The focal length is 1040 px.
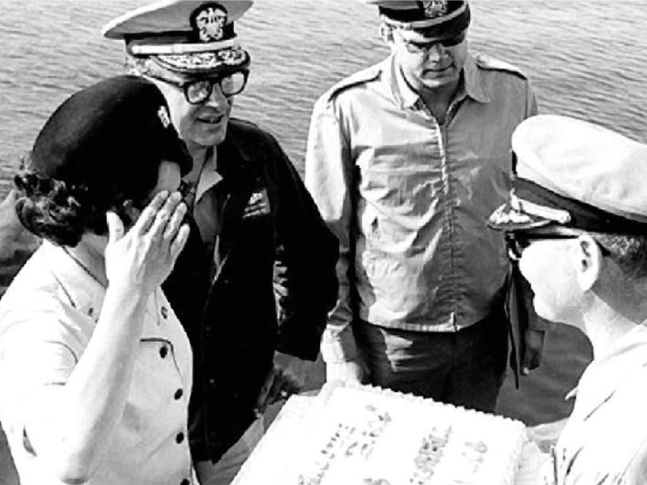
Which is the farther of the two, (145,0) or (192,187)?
(145,0)

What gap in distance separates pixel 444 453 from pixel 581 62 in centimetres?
983

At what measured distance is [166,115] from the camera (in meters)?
2.82

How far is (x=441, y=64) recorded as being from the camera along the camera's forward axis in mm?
4076

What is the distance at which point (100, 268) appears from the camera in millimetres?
2801

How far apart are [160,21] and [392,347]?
5.60 feet

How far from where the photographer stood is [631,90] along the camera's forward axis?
11689 mm

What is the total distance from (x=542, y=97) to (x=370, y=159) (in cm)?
749

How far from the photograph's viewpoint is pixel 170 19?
11.6 feet

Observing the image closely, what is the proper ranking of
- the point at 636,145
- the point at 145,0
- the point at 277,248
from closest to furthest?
the point at 636,145 < the point at 277,248 < the point at 145,0

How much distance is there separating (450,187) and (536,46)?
8905mm

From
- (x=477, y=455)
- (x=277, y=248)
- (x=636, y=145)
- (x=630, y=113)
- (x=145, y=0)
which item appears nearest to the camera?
(x=636, y=145)

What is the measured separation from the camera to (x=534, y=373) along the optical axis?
8.02 m

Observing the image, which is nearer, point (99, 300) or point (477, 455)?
point (99, 300)

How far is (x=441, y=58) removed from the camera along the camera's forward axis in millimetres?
4073

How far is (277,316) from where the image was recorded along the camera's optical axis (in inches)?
159

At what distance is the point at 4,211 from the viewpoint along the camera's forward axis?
10.7ft

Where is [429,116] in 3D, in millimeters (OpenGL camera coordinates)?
(431, 509, -4198)

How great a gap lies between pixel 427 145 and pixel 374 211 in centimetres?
35

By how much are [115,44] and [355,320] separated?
865 cm

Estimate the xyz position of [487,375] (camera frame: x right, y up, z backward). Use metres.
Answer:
(0.72, -0.59, -4.57)

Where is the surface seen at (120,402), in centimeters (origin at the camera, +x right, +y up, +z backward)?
(-48, -38, -248)

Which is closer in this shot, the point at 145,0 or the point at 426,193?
the point at 426,193
